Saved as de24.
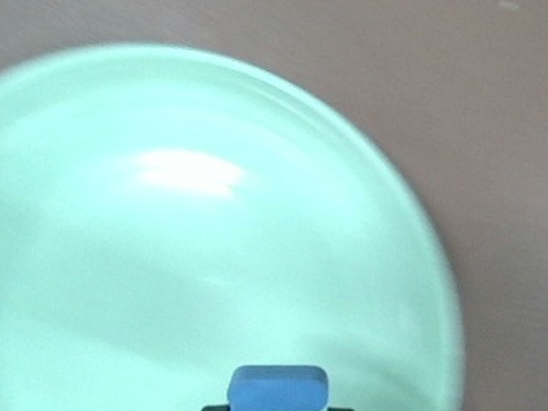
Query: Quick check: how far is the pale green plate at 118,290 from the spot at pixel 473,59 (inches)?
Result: 5.9
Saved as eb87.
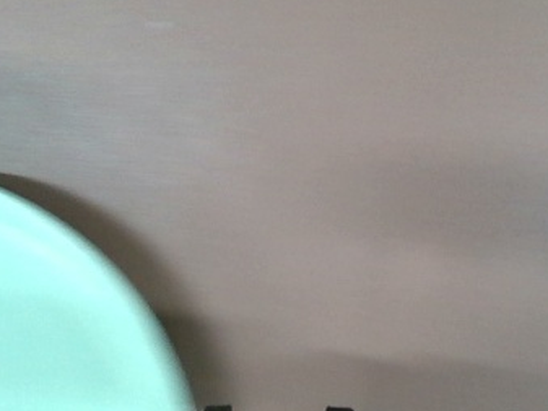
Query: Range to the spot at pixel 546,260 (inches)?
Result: 8.3
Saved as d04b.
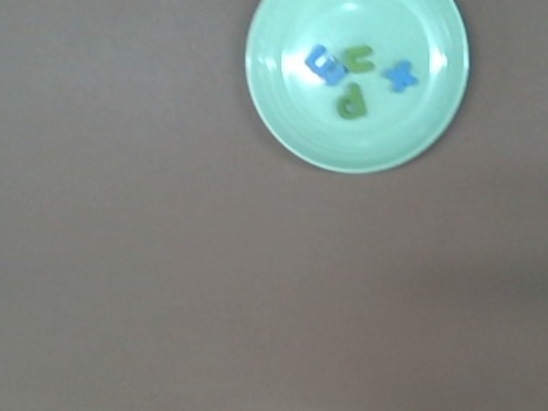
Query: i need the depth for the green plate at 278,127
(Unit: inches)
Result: 23.4
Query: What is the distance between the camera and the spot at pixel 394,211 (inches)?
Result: 24.0
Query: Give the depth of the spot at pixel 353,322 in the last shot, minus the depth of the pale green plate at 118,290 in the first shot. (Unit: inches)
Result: 15.9
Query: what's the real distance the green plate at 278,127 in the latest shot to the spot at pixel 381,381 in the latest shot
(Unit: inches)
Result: 10.9
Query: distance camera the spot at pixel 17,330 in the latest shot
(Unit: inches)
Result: 27.0
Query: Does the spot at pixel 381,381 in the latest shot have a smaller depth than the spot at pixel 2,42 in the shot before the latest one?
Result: no
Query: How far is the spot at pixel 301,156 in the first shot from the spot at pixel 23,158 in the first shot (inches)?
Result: 3.7
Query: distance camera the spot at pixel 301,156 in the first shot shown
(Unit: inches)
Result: 8.4
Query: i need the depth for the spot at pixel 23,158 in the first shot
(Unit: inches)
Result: 8.6
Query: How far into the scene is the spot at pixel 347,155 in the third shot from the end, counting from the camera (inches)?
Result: 7.9
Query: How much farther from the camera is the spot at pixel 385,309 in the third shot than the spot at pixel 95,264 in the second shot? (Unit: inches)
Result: 16.7
